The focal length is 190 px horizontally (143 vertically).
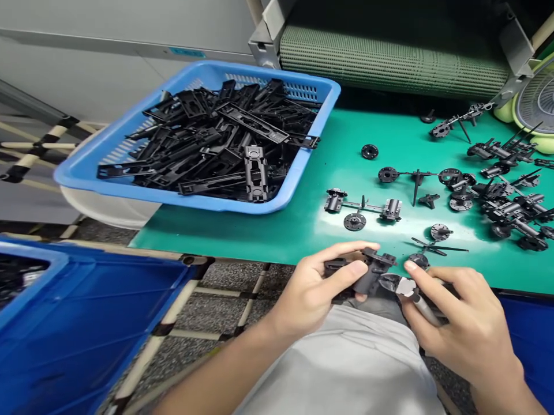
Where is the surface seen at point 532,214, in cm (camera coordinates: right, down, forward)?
(43.2, 1.9, 18.3)

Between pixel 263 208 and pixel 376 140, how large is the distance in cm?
31.2

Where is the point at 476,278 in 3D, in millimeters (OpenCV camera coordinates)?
(168, 88, 114)

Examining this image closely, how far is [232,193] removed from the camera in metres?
0.29

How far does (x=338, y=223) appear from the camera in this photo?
31.0cm

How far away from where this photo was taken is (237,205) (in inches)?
9.96

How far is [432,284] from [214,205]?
0.25 meters

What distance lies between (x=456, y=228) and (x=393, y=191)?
5.67 inches

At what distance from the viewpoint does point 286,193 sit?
0.24m

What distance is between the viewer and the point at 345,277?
14.8 cm

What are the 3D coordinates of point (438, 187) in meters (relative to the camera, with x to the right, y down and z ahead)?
(0.297, -0.053, 0.280)

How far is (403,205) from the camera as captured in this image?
0.29m

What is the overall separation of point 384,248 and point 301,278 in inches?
6.57

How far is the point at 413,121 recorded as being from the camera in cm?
35.9

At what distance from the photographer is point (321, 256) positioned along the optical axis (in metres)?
0.18

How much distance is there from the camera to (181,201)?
27.3cm

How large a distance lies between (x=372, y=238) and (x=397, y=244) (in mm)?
43

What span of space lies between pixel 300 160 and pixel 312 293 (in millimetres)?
199
